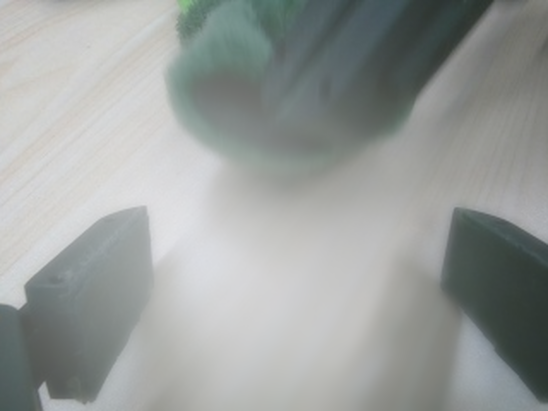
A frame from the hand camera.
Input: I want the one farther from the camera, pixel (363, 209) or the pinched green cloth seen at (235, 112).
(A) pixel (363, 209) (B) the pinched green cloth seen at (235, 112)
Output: A
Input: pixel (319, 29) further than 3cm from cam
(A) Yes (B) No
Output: A
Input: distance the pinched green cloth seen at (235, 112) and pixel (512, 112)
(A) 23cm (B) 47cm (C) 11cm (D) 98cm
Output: C
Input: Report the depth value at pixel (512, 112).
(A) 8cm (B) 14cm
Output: B
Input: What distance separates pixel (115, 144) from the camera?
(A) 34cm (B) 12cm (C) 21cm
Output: B
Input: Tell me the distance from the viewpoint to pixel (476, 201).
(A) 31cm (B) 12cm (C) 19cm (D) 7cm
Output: B
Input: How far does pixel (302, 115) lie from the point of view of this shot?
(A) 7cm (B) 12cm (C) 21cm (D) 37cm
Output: A
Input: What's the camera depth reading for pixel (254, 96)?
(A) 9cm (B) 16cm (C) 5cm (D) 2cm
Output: A
